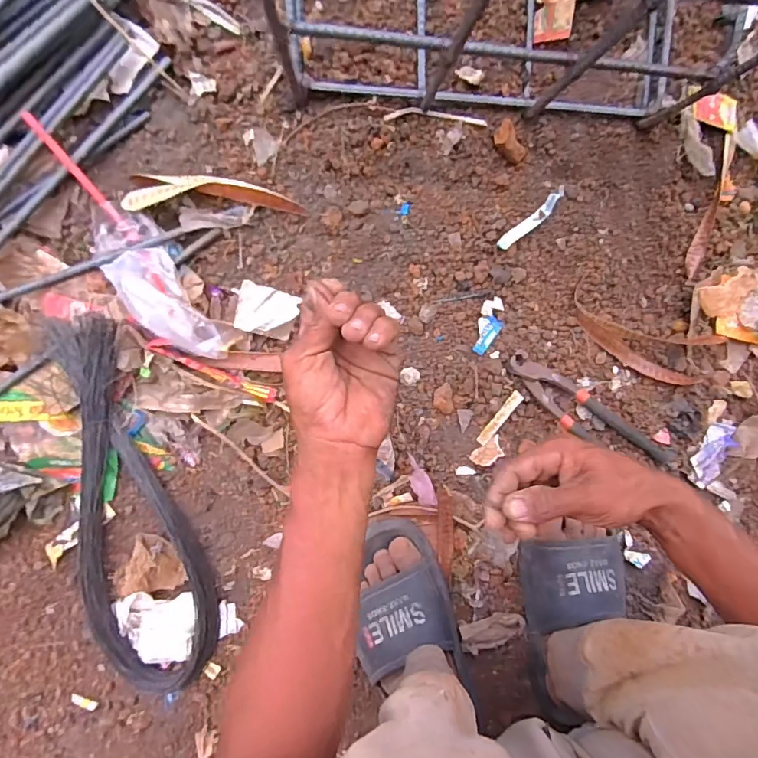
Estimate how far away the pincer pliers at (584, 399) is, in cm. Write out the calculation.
Edge pixels: (515, 353), (668, 469)
Actual span across the line of sight ≈ 21.9 cm
Span in pixels = sqrt((668 - 515)^2 + (469 - 353)^2) = 192 px
Focal length ≈ 490 px
Distance = focal length * actual span / span in pixels = 490 * 21.9 / 192 = 55.9 cm
